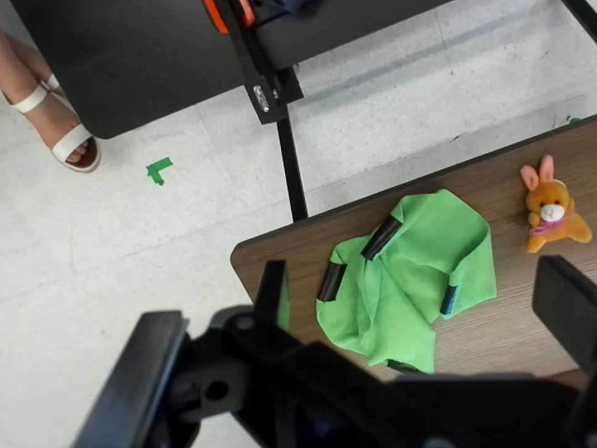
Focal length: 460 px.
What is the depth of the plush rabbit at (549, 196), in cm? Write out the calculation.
Physical size: about 7.8 cm
Endpoints: (542, 158), (558, 239)
Size in the image = sqrt((558 - 542)^2 + (239 - 158)^2) = 83 px
Distance = focal length * physical size / size in the image = 460 * 7.8 / 83 = 43.2 cm
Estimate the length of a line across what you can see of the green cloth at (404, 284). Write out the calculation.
Physical size: about 20.9 cm
Endpoints: (351, 350), (469, 206)
Size in the image = sqrt((469 - 351)^2 + (350 - 206)^2) = 186 px
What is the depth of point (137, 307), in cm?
146.4
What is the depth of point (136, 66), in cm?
37.6
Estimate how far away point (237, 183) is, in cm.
126.1
